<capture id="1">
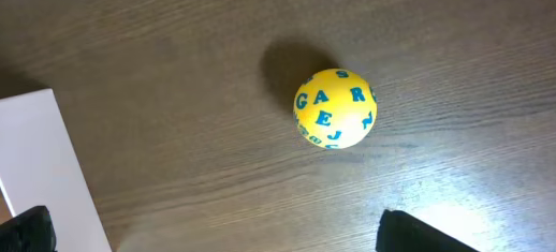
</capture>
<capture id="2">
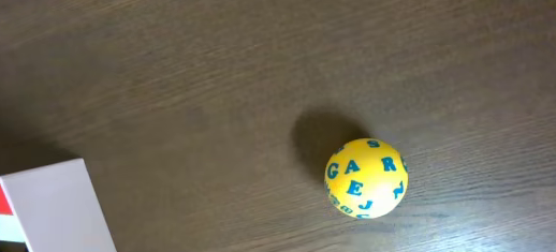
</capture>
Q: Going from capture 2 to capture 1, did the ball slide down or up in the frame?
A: up
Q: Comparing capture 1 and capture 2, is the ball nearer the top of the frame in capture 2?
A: no
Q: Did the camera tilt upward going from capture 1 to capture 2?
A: yes
